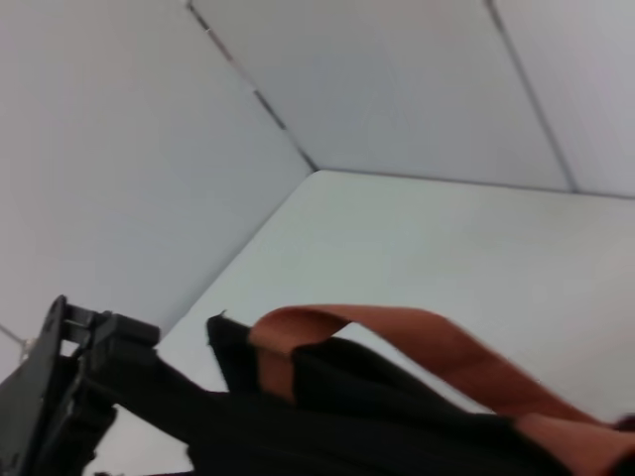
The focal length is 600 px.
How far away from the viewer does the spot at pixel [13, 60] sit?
Roughly 24 inches
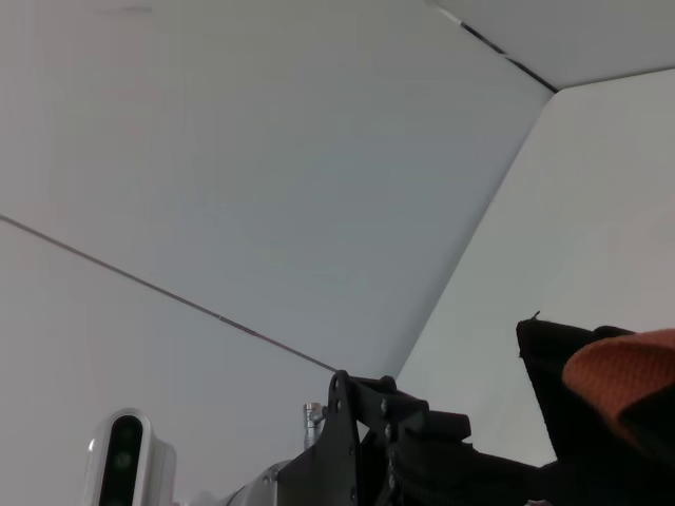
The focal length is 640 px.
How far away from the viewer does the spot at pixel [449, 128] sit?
Roughly 28 inches
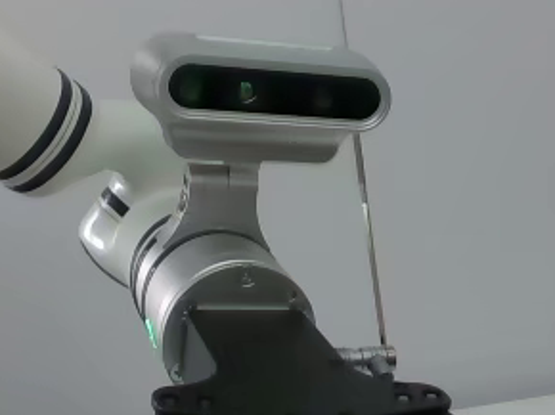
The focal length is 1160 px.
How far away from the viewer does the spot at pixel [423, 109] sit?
Roughly 31 inches
